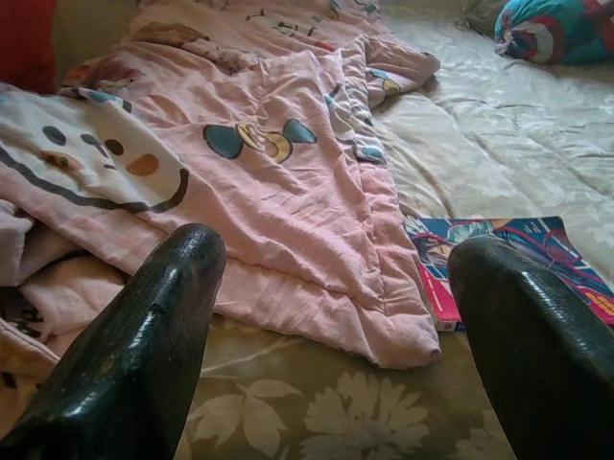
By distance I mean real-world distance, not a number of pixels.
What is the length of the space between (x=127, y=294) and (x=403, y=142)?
59.3 cm

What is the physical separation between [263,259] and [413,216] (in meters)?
0.205

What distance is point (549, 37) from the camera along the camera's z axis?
38.98 inches

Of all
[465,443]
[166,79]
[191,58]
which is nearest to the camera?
[465,443]

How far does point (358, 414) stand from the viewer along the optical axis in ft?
0.999

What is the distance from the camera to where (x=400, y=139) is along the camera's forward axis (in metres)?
0.619

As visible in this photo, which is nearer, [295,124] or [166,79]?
[295,124]

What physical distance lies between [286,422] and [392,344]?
0.102 meters

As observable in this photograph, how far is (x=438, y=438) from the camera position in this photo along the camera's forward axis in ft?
1.048

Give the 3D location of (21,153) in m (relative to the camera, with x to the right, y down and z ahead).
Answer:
(-0.227, -0.060, 0.302)

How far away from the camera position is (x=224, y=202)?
37.7 cm

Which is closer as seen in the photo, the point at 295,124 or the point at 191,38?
the point at 295,124

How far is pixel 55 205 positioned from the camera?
11.54 inches

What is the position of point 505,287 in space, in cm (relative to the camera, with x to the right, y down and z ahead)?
(3.8, 1.2, 7.5)

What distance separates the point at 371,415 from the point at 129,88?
0.547 meters

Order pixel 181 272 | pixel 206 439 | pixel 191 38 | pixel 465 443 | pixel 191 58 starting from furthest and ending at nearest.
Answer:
pixel 191 38 → pixel 191 58 → pixel 465 443 → pixel 206 439 → pixel 181 272

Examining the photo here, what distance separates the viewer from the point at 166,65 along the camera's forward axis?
0.672 meters

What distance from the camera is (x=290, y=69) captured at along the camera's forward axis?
0.589m

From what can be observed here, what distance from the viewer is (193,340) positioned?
78 mm

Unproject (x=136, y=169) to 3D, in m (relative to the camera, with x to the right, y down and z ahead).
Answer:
(-0.166, -0.058, 0.370)

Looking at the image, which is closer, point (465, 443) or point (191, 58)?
point (465, 443)

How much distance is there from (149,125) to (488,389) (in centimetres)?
43.4

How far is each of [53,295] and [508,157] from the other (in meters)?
0.643
